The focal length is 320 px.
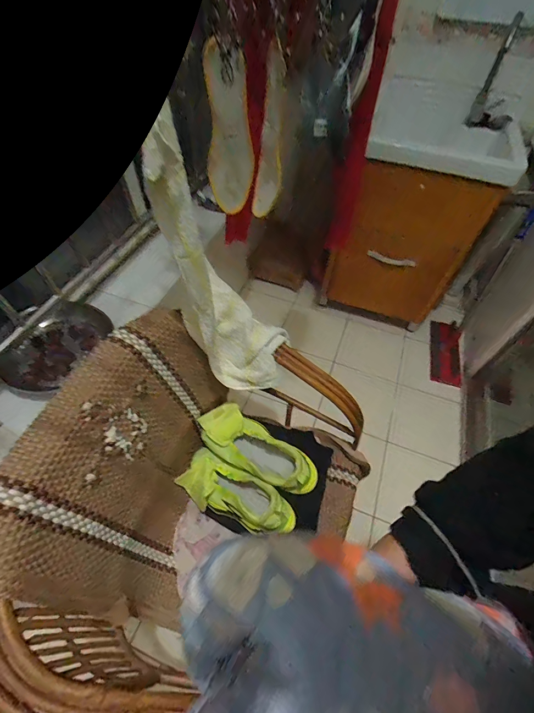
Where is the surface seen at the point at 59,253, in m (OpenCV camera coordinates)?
(-0.568, -0.282, 0.885)

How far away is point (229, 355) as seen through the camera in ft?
2.296

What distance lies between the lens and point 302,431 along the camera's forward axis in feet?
2.764

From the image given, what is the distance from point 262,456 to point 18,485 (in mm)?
472

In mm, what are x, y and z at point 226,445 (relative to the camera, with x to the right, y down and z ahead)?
(-92, 202, 736)

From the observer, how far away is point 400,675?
0.568 feet

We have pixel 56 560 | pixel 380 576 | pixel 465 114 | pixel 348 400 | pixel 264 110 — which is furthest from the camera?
pixel 465 114

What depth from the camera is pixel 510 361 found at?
4.524 ft

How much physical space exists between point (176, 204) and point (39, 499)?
436 mm

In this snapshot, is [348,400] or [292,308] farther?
[292,308]

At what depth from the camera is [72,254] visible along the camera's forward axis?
0.905 metres

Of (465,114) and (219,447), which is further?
(465,114)

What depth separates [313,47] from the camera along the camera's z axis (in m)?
0.408

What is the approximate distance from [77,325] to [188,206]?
68.6 centimetres

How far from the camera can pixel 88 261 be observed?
3.074 feet

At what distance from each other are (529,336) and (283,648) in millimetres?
1502

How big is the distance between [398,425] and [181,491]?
1.225 meters

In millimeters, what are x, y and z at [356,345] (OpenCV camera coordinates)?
(532, -63, 1913)

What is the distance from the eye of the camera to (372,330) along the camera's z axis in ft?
6.307

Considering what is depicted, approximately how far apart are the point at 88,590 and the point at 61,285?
75.8cm

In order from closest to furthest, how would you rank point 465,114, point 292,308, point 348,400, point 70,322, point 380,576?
point 380,576 → point 348,400 → point 70,322 → point 465,114 → point 292,308

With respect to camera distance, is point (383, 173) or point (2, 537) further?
point (383, 173)

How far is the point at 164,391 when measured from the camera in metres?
0.656
